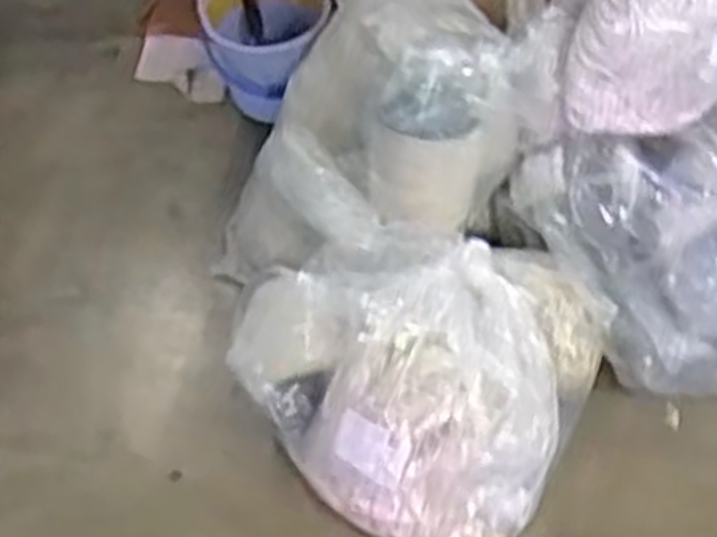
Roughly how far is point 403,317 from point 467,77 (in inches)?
13.78

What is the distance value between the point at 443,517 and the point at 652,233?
487 millimetres

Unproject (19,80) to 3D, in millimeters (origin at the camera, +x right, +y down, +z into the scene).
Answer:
(-583, -327, 2014)

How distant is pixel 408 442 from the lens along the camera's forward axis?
53.83 inches

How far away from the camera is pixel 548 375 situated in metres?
1.428

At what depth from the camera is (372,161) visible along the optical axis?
154.1 centimetres

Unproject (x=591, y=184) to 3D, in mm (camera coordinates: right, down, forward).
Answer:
(321, -116, 1528)

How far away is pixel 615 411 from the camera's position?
1.514m

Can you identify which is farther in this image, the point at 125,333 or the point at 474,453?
the point at 125,333

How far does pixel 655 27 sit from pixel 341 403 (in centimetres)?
65.8

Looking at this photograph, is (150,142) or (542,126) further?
(150,142)

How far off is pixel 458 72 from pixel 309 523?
2.033 feet

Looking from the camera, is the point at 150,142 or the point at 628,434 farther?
the point at 150,142

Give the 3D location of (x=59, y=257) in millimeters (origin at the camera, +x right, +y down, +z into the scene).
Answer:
(-459, -19, 1806)

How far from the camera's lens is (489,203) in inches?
64.75

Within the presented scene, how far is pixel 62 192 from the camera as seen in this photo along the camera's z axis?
185.2cm

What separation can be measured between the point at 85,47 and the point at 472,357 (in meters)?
1.068

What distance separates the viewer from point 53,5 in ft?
7.045

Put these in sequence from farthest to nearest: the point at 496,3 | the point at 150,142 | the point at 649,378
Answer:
the point at 150,142 → the point at 496,3 → the point at 649,378

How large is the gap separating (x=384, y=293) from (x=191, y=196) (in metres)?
0.531

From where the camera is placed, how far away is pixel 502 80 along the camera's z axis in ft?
5.232

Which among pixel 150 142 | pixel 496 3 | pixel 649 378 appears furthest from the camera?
pixel 150 142

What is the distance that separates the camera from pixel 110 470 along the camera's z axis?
1.561 m
